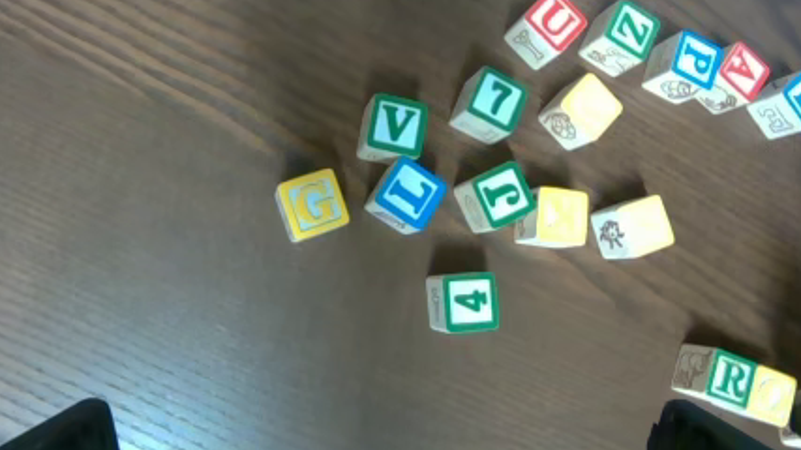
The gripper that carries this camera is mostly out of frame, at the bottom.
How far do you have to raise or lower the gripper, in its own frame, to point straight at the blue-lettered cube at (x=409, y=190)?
5.6 centimetres down
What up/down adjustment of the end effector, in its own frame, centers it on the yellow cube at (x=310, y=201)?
5.6 centimetres down
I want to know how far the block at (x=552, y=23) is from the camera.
About 35.1 centimetres
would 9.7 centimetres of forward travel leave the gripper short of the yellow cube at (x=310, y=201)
Yep
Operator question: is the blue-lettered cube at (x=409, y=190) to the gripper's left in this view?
Nope
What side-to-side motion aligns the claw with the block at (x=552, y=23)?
10.0 centimetres right
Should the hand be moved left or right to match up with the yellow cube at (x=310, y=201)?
Left
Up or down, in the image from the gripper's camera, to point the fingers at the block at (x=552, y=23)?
Up
